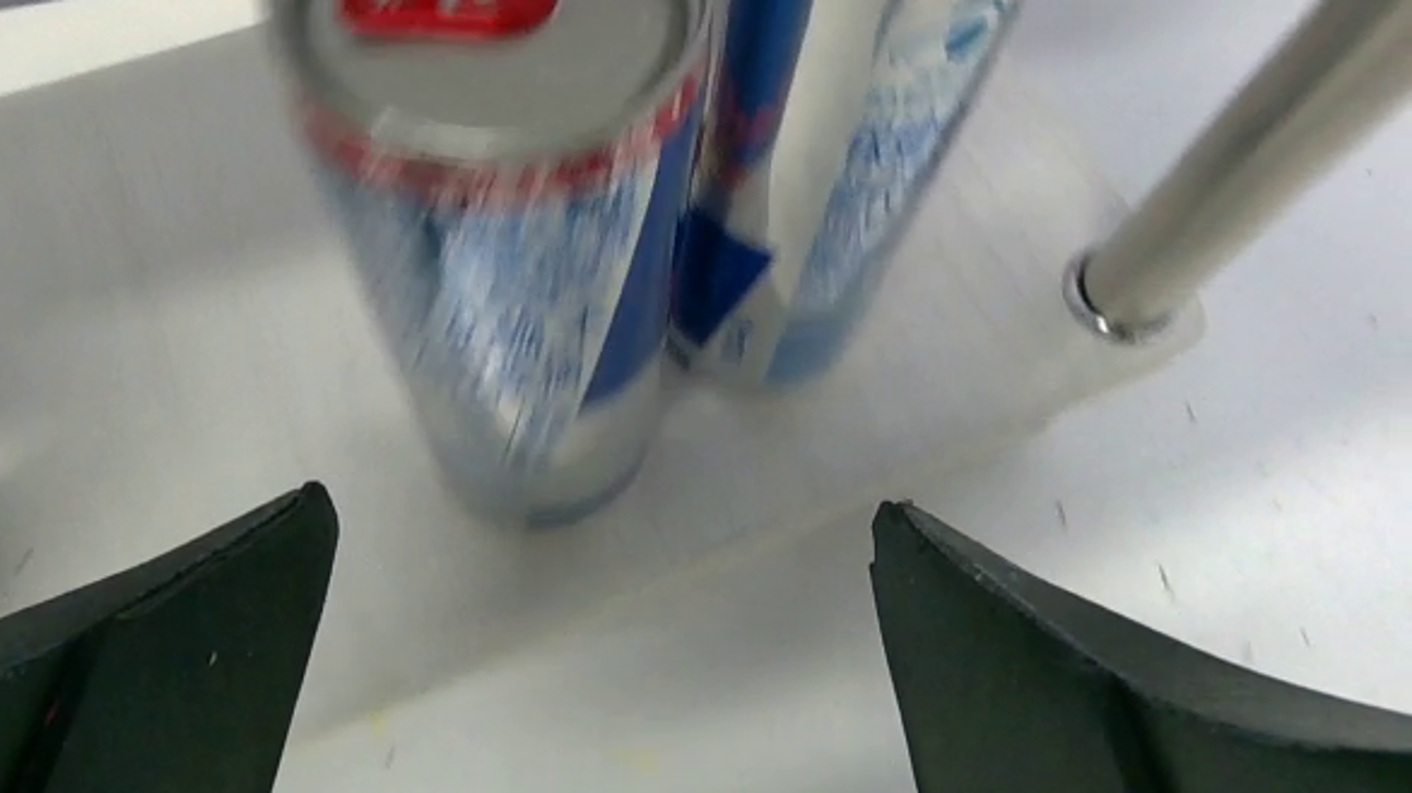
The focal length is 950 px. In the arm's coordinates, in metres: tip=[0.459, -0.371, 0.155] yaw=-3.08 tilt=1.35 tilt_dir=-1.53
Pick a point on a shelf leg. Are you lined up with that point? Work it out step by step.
Shelf leg: at (1258, 136)
Where the gripper would land, going straight down: (585, 626)
Error right in the picture ≈ 0.129 m
Error up in the picture ≈ 0.083 m
Picture right, in the arm's axes = (cos(yaw), sin(yaw)) = (cos(-3.08), sin(-3.08)) = (-0.998, -0.062)
Picture up, in the arm's axes = (-sin(yaw), cos(yaw)) = (0.062, -0.998)
Move = error right · picture right + error up · picture up = 0.129 · (-0.998, -0.062) + 0.083 · (0.062, -0.998) = (-0.124, -0.091) m
Goal = tip + move = (0.459, -0.371) + (-0.124, -0.091) = (0.335, -0.462) m
Distance to move = √((-0.124)² + (-0.091)²) = 0.154 m
Lined up (within 0.02 m)? 0.154 ≥ 0.02, so no
